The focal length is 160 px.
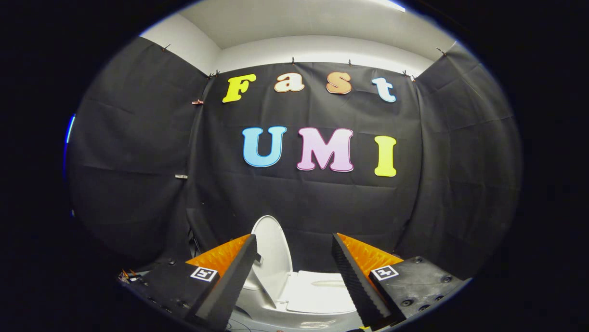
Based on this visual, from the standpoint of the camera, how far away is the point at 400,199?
0.91m

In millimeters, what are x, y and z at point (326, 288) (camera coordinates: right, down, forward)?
(143, 632, 494)

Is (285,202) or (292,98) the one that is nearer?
(285,202)

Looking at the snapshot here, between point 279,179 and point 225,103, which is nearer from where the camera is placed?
point 279,179

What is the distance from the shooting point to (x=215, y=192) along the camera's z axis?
40.95 inches

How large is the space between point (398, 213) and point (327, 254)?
0.61 meters

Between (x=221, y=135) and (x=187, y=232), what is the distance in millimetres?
930

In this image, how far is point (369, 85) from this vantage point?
1.06 m

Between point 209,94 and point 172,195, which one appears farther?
point 209,94

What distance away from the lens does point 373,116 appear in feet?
3.31

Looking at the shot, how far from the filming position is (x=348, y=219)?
926 millimetres

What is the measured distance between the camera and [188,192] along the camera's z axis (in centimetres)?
101.8

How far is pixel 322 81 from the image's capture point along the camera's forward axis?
1102 millimetres

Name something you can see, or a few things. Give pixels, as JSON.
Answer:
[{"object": "white toilet", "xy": [317, 294]}]

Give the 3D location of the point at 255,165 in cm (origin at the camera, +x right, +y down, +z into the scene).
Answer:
(-26.2, -0.7, 102.5)

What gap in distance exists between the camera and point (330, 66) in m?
1.13

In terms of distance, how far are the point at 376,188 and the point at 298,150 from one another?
591mm

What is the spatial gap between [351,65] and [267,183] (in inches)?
55.31
